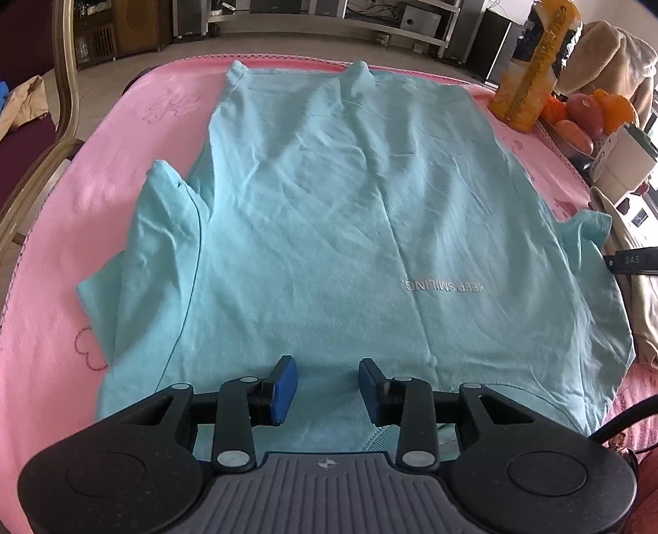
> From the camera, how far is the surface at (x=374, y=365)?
around 13.1 centimetres
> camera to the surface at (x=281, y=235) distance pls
around 20.3 centimetres
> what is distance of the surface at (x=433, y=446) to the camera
around 6.2 centimetres
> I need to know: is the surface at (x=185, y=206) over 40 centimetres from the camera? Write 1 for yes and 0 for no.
0
